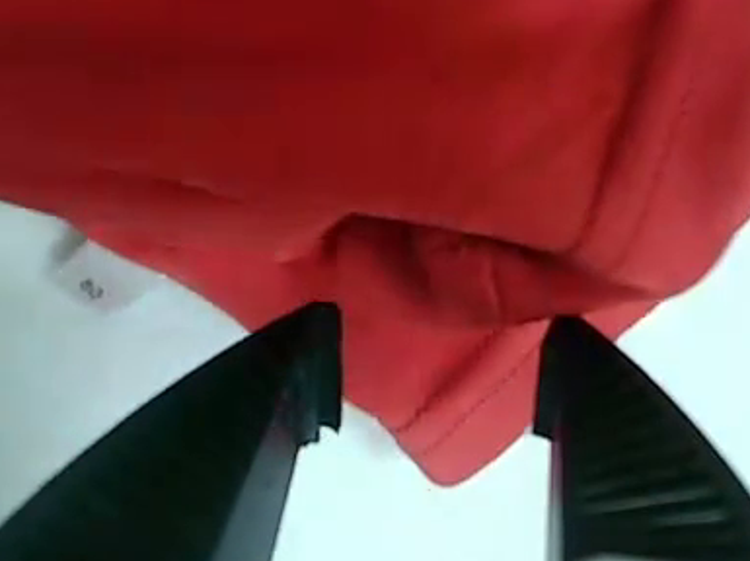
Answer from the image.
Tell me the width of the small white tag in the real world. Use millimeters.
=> 15 millimeters
